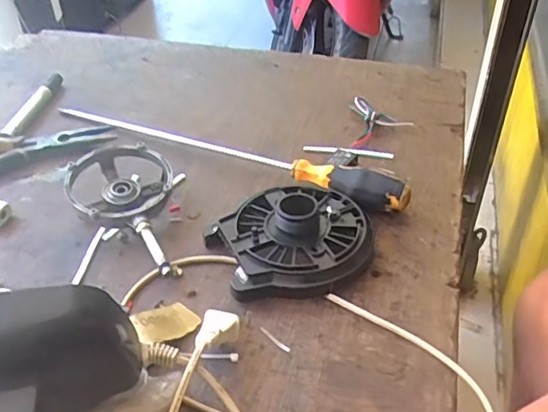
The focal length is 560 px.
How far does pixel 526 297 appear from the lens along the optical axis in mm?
409

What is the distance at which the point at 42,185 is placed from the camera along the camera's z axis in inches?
21.09

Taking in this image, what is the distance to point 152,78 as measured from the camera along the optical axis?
0.701 meters

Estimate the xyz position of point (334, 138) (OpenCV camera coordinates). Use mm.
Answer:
(64, -70, 581)

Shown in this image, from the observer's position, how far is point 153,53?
0.764 metres

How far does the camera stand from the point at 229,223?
45.6 cm

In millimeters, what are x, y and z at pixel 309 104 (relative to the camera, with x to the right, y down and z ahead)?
(42, -120, 656)

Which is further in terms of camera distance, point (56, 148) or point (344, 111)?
point (344, 111)

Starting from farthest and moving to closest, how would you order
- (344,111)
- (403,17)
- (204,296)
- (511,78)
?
(403,17) → (511,78) → (344,111) → (204,296)

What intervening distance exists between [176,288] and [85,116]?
0.967 ft

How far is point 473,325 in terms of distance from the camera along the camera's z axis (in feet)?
3.288

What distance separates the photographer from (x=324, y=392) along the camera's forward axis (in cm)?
35.7

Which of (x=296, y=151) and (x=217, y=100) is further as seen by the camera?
(x=217, y=100)

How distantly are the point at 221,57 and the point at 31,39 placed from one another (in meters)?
0.289

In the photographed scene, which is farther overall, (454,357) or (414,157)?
(414,157)

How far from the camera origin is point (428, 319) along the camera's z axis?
0.399m

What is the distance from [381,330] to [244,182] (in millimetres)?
211

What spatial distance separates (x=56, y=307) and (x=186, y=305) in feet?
0.514

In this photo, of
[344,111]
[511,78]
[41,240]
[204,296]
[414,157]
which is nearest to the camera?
[204,296]

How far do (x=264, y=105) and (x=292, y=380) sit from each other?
1.214 ft

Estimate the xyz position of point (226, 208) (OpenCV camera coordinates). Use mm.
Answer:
(-43, 2, 499)

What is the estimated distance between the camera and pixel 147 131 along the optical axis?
1.932ft

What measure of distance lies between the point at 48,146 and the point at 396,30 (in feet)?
7.519
